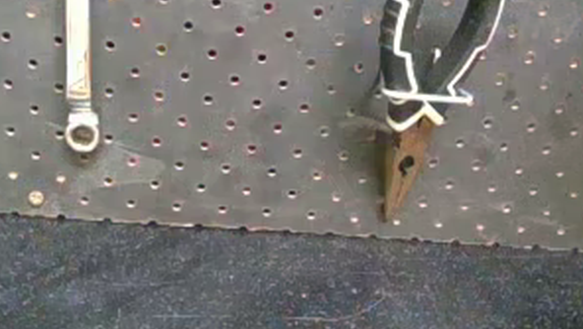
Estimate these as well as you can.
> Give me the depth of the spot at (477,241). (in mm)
398
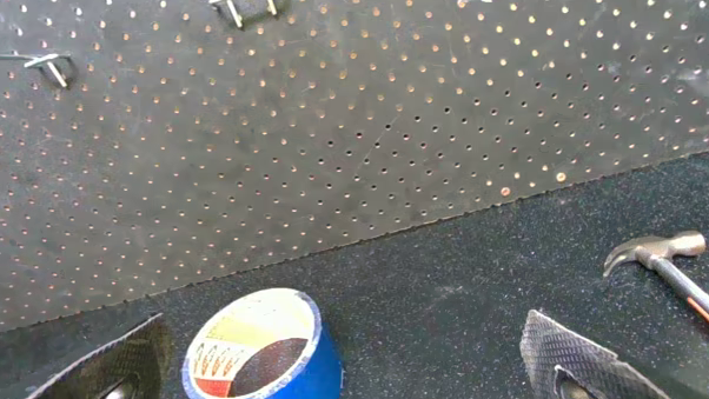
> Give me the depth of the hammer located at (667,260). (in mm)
255
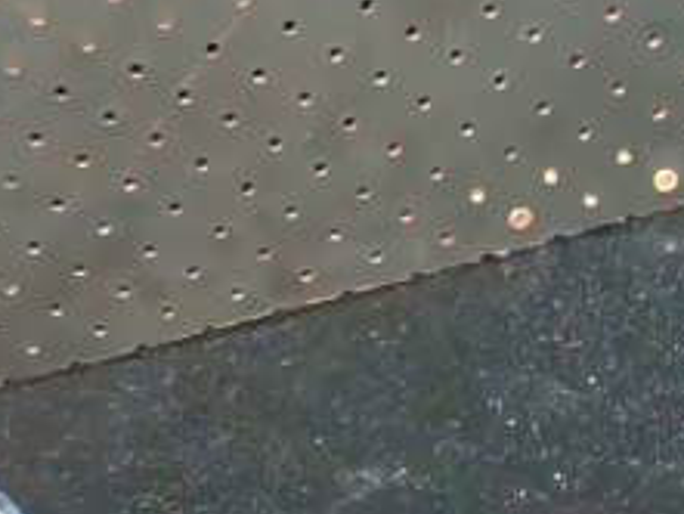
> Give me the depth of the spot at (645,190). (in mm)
385
